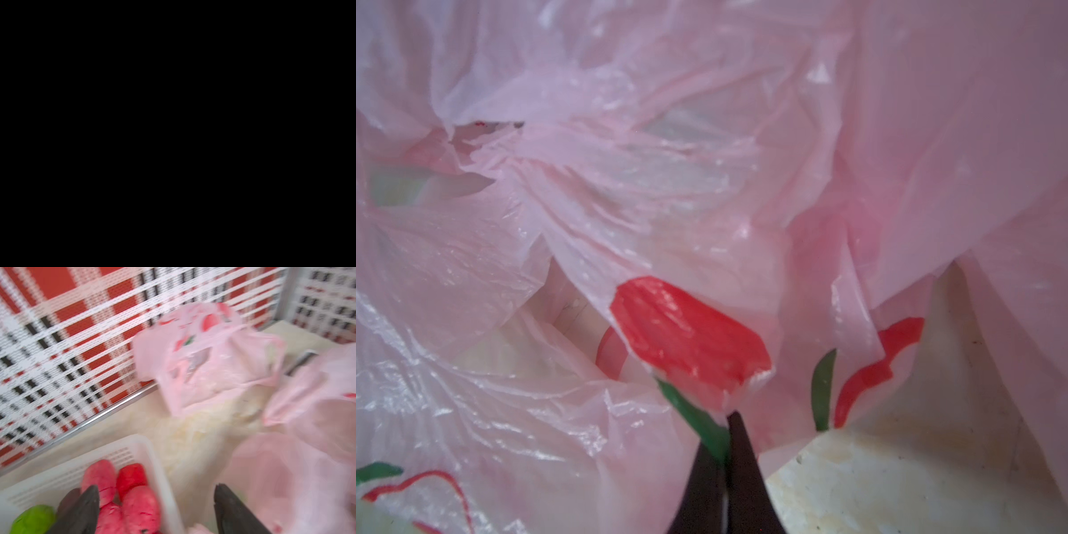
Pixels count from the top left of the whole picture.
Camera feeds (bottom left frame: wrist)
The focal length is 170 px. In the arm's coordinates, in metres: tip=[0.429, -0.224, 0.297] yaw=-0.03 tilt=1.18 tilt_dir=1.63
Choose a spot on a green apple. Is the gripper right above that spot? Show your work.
Green apple: at (31, 522)
Where the gripper would land: (183, 526)
Offset right in the picture ≈ -0.238 m
Offset up in the picture ≈ 0.008 m
Picture right, in the arm's axes = (cos(yaw), sin(yaw)) = (cos(-0.03), sin(-0.03)) = (1.000, -0.030)
Picture up, in the arm's axes = (-sin(yaw), cos(yaw)) = (0.030, 1.000)
Move = offset right × picture right + offset up × picture up = -0.238 × (1.000, -0.030) + 0.008 × (0.030, 1.000) = (-0.238, 0.015) m
New position = tip + move = (0.429, -0.224) + (-0.238, 0.015) = (0.191, -0.209) m
Distance to move = √((-0.238)² + 0.015²) = 0.238 m
Lined up (within 0.02 m)? 0.238 ≥ 0.02, so no
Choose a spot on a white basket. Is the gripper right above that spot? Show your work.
White basket: at (147, 444)
Where the gripper would land: (183, 526)
Offset right in the picture ≈ -0.055 m
Offset up in the picture ≈ 0.122 m
Picture right, in the arm's axes = (cos(yaw), sin(yaw)) = (cos(-0.03), sin(-0.03)) = (1.000, -0.030)
Picture up, in the arm's axes = (-sin(yaw), cos(yaw)) = (0.030, 1.000)
Move = offset right × picture right + offset up × picture up = -0.055 × (1.000, -0.030) + 0.122 × (0.030, 1.000) = (-0.051, 0.124) m
New position = tip + move = (0.429, -0.224) + (-0.051, 0.124) = (0.378, -0.100) m
Distance to move = √((-0.051)² + 0.124²) = 0.134 m
Lined up (within 0.02 m)? 0.134 ≥ 0.02, so no
